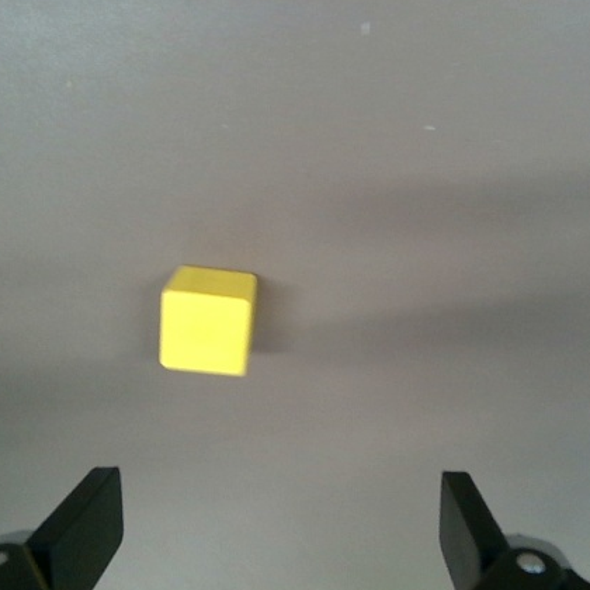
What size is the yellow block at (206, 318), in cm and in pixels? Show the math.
Real size ≈ 6.5 cm
Opposite edges: (201, 370), (211, 268)
Size in pixels = sqrt((211 - 201)^2 + (370 - 268)^2) = 102 px
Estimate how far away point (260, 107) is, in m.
0.320
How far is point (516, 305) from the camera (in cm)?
36.7
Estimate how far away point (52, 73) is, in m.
0.310
